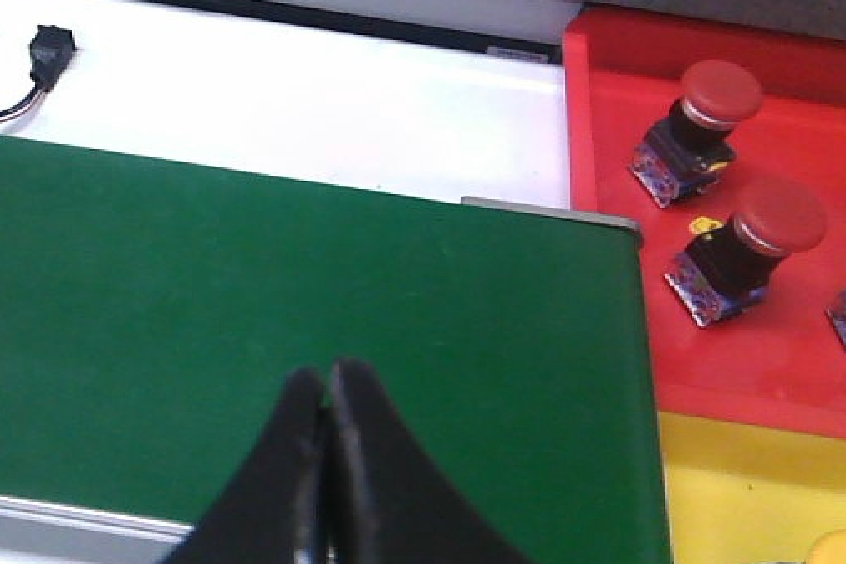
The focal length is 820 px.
depth check: moving the red tray seen at x=769, y=367 to the yellow button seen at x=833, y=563, does it go closer to the camera or farther from it? Answer: closer
In this photo, would you say the yellow tray seen at x=754, y=492 is down or up from the red tray seen at x=769, y=367? Answer: down
depth check: moving the red cap seen at x=721, y=91 to the yellow button, does it go closer to the camera or farther from it? Answer: closer
